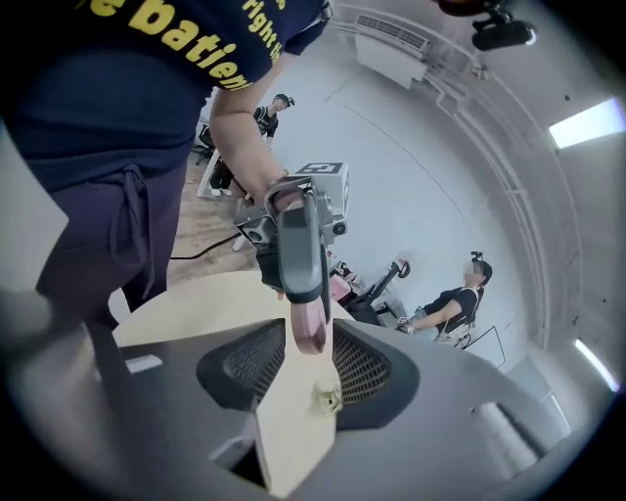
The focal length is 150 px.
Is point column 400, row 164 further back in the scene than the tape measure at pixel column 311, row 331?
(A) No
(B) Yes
B
